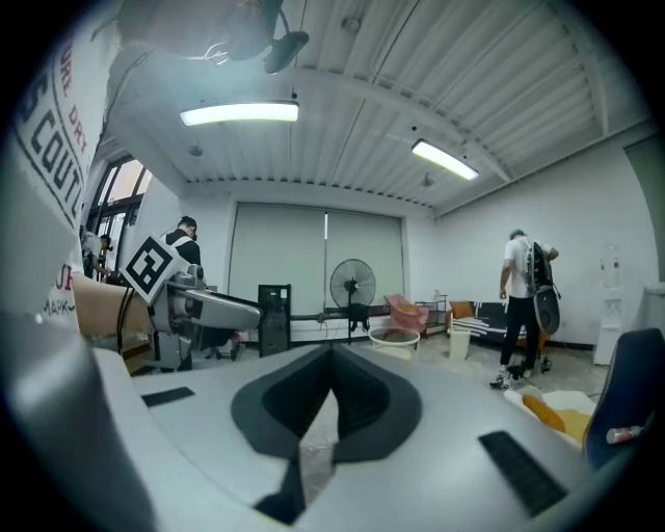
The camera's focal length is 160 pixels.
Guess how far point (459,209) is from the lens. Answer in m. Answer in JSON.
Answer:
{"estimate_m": 2.87}
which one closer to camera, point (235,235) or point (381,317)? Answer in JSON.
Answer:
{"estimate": "point (235,235)"}
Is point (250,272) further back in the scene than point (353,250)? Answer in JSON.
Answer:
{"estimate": false}
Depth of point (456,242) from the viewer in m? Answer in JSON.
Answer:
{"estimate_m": 3.00}
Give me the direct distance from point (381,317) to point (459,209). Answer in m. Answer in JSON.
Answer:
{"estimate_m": 3.00}
